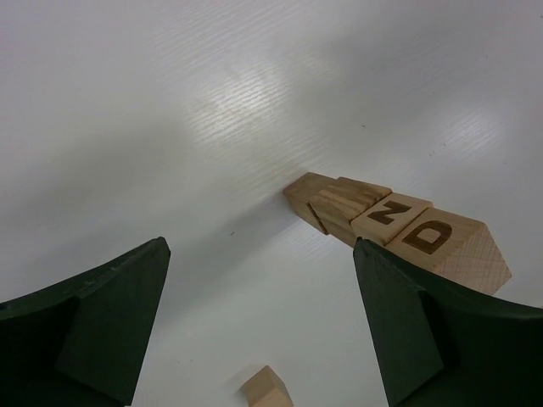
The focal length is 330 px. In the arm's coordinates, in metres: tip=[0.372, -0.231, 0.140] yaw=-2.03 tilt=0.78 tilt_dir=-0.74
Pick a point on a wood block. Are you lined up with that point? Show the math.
Wood block: at (453, 246)
Where the gripper would land if lowered vertically: (224, 206)
Error right in the image ≈ 0.062 m
Error up in the image ≈ 0.006 m (measured parallel to the ground, though from here the point appears below the landing spot)
Image right, in the arm's axes = (cos(yaw), sin(yaw)) = (cos(-2.03), sin(-2.03)) = (-0.443, -0.896)
Image up, in the arm's axes = (-sin(yaw), cos(yaw)) = (0.896, -0.443)
Move = error right × image right + error up × image up = 0.062 × (-0.443, -0.896) + 0.006 × (0.896, -0.443) = (-0.022, -0.058) m
Target = tip + move = (0.372, -0.231) + (-0.022, -0.058) = (0.350, -0.289) m
Distance to move = √((-0.022)² + (-0.058)²) = 0.062 m
Lined up (within 0.02 m)? 0.062 ≥ 0.02, so no
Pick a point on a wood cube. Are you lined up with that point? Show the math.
Wood cube: at (345, 198)
Where the gripper would land if lowered vertically: (224, 206)
Error right in the image ≈ 0.060 m
Error up in the image ≈ 0.015 m
Image right, in the arm's axes = (cos(yaw), sin(yaw)) = (cos(-2.03), sin(-2.03)) = (-0.443, -0.896)
Image up, in the arm's axes = (-sin(yaw), cos(yaw)) = (0.896, -0.443)
Move = error right × image right + error up × image up = 0.060 × (-0.443, -0.896) + 0.015 × (0.896, -0.443) = (-0.013, -0.060) m
Target = tip + move = (0.372, -0.231) + (-0.013, -0.060) = (0.359, -0.291) m
Distance to move = √((-0.013)² + (-0.060)²) = 0.061 m
Lined up (within 0.02 m)? 0.061 ≥ 0.02, so no
